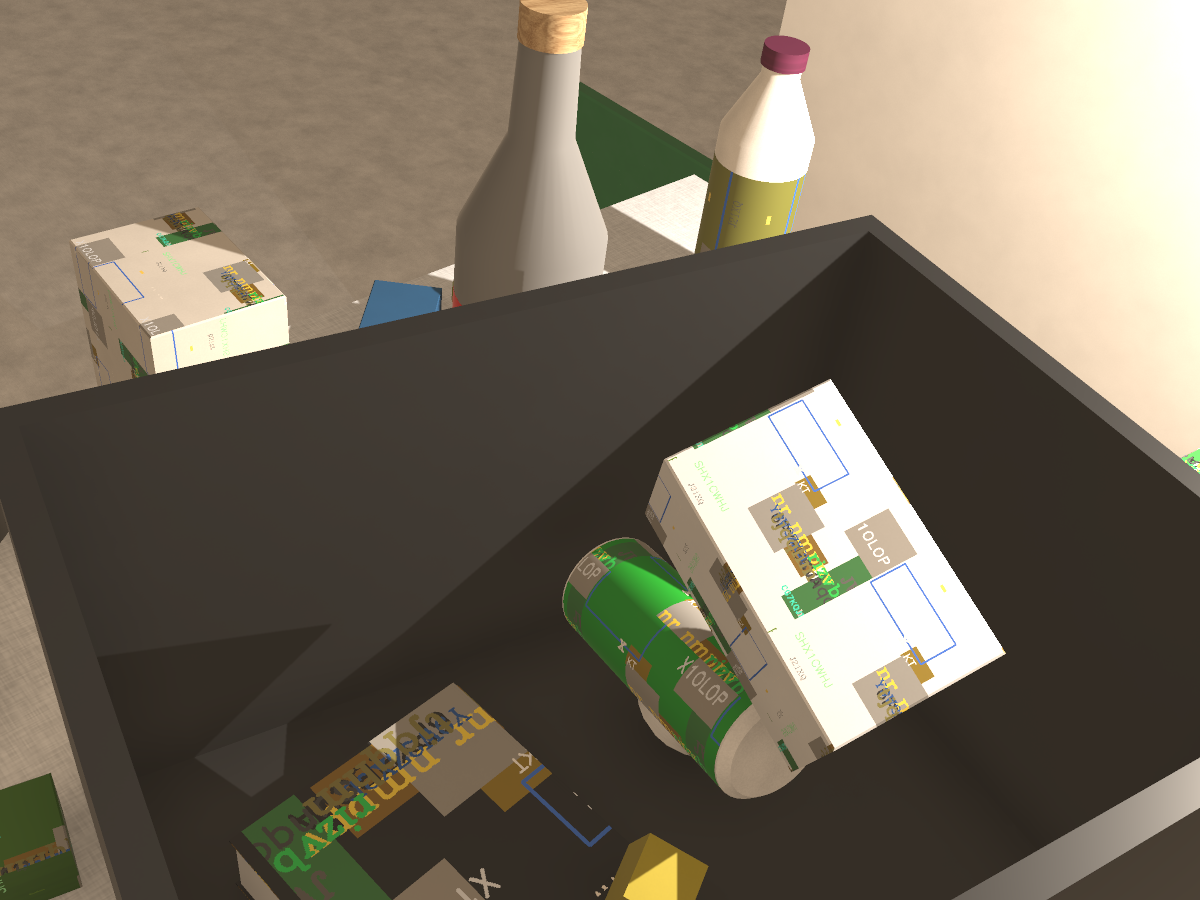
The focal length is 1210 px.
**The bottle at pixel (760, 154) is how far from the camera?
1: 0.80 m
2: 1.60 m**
1: 0.80 m

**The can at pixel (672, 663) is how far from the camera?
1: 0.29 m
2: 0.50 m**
2: 0.50 m

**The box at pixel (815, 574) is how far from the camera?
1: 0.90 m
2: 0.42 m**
2: 0.42 m

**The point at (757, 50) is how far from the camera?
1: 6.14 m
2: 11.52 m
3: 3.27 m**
3: 3.27 m

